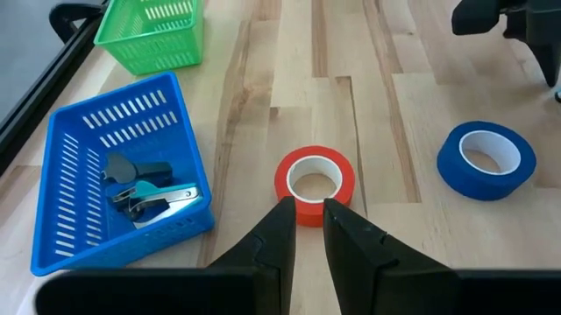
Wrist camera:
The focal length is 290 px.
[request] Suppose something hits the red tape roll at (315, 183) on the side next to the blue tape roll at (484, 157). Does the red tape roll at (315, 183) move left or right in the image? Format: JSON
[reply] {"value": "left"}
[request] Dragging a cursor across the photo from the left edge to the right edge, which would it pass first, the blue tape roll at (484, 157) or the red tape roll at (315, 183)? Format: JSON
[reply] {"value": "the red tape roll"}
